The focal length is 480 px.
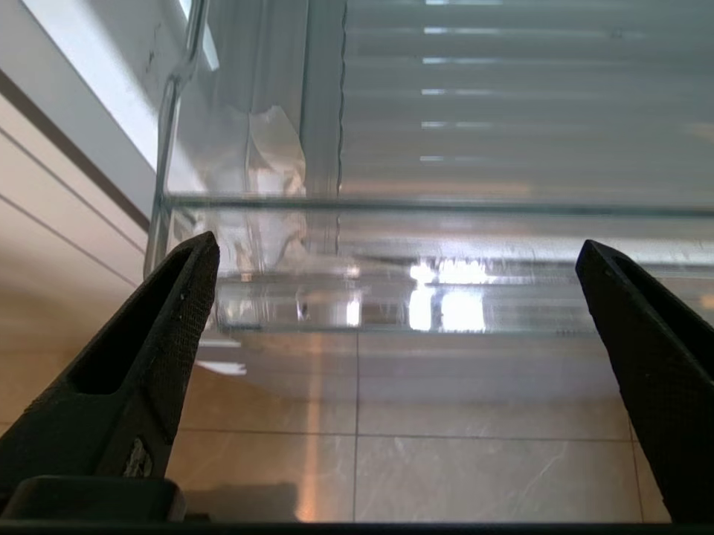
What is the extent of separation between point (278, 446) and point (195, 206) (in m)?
0.854

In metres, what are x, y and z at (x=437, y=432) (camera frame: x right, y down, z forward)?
(0.169, 0.346, 0.998)

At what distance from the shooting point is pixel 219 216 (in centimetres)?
26.9

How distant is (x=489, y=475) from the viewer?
970mm

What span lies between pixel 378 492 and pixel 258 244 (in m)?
0.831

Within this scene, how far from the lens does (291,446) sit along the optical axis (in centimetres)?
100.1

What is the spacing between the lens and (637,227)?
11.02 inches

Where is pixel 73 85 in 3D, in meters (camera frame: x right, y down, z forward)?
(-0.100, -0.064, 0.168)

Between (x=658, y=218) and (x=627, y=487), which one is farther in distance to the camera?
(x=627, y=487)

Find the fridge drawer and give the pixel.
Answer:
(480, 244)

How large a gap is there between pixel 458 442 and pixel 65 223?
880mm

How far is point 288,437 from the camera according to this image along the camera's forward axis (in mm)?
1006

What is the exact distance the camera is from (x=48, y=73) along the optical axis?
160 millimetres

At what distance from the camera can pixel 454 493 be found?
963 mm

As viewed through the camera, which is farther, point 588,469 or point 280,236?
point 588,469

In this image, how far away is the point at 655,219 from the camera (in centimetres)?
27.6

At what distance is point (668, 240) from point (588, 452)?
850 mm
